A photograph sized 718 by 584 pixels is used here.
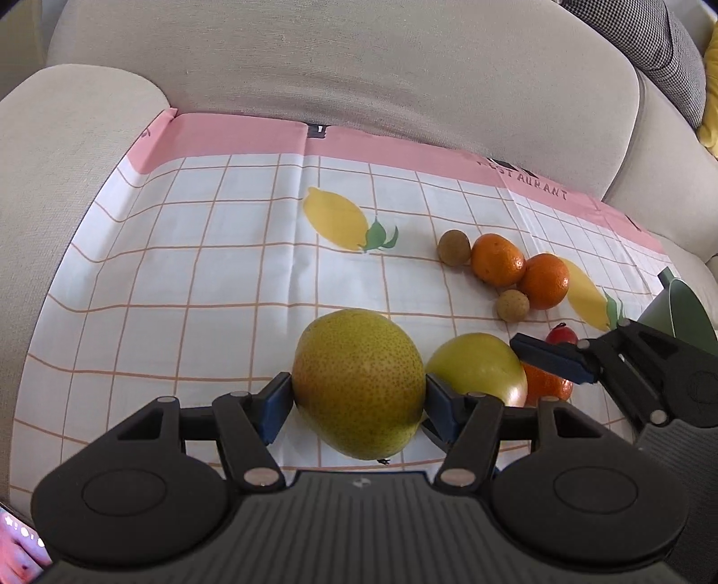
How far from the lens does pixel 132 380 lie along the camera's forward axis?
0.17 meters

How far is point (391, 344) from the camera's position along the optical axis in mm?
129

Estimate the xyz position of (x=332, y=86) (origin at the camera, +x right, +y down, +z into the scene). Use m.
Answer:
(-0.035, -0.265, 0.356)

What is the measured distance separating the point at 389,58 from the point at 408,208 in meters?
0.22

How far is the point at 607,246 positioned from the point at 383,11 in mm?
428

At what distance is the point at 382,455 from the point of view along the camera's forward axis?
12.7cm

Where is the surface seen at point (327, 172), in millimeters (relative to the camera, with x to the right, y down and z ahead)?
(-31, -118, 295)

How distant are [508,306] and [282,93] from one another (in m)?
0.35

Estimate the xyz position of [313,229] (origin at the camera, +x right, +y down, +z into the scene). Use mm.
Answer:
(-36, -53, 249)

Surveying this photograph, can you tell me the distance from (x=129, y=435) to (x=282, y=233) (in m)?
0.19

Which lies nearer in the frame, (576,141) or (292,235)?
(292,235)

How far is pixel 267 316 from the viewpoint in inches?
8.16

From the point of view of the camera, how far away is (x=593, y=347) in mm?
143

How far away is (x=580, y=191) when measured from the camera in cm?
48.8

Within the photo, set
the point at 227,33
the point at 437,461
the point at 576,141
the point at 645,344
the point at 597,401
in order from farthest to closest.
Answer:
1. the point at 576,141
2. the point at 227,33
3. the point at 597,401
4. the point at 437,461
5. the point at 645,344

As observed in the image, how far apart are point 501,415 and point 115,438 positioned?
106 millimetres

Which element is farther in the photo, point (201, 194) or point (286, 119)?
point (286, 119)

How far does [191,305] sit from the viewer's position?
205 mm

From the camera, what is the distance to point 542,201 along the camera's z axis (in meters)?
0.38

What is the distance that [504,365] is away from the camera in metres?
0.16

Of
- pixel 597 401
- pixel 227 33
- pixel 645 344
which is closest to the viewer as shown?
pixel 645 344

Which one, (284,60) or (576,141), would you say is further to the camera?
(576,141)

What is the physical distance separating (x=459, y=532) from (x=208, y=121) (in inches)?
17.30
